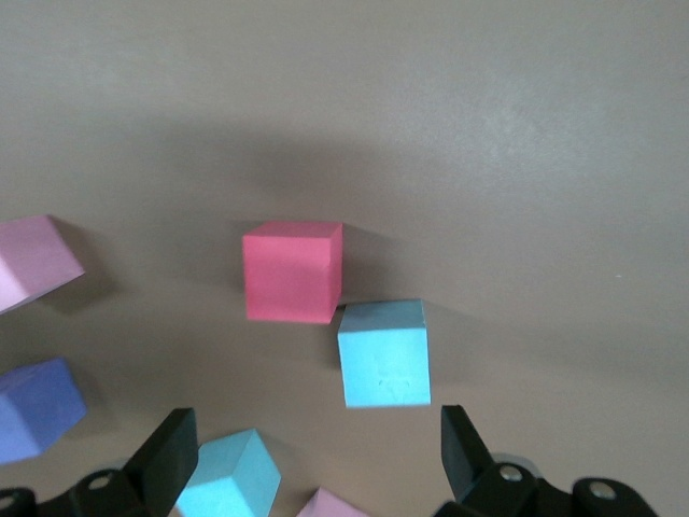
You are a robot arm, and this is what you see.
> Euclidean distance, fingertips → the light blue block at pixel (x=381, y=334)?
13.0cm
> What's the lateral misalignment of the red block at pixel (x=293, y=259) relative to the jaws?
2.4cm left
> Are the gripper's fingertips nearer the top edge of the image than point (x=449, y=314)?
no
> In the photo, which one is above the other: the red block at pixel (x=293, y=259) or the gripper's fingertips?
the red block at pixel (x=293, y=259)
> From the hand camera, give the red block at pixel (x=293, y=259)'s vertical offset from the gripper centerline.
4.7cm up
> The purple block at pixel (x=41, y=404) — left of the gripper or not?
yes
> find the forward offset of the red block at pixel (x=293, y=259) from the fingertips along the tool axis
12.4cm
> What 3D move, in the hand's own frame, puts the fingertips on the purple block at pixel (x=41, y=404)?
25.6cm left, 9.0cm down and 19.2cm forward
